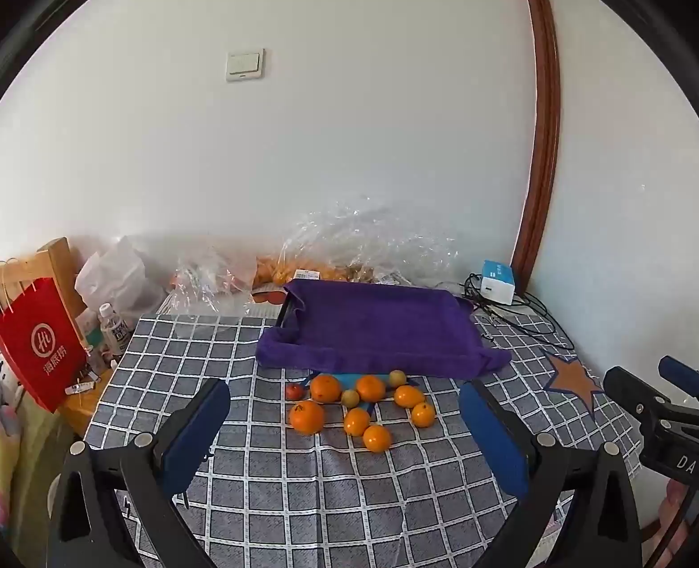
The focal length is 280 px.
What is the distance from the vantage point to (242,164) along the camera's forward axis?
1.856 ft

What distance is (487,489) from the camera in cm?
22.4

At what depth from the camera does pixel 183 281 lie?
470 mm

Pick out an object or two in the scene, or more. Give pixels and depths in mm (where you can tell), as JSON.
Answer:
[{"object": "bench", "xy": [269, 483], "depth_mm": 224}, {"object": "red paper bag", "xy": [38, 344]}, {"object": "fruit", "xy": [362, 407]}, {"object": "shallow tray", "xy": [380, 331], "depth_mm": 479}]

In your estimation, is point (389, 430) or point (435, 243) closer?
point (389, 430)

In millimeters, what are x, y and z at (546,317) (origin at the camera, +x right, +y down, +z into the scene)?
(523, 79, 590)

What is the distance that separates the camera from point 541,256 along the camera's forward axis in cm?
67.1

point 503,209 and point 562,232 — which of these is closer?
point 562,232

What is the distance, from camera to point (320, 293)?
548 millimetres

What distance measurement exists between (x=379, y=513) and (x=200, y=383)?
29.2 cm

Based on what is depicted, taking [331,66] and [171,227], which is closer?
[331,66]

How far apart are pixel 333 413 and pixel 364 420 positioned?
0.158 feet

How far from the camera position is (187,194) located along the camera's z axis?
0.57 meters

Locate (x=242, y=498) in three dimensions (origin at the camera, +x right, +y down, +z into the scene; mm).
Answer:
(-111, 221, 205)

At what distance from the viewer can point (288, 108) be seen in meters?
0.52

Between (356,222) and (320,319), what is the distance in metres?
0.26

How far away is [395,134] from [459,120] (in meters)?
0.18

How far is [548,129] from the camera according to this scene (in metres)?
0.54
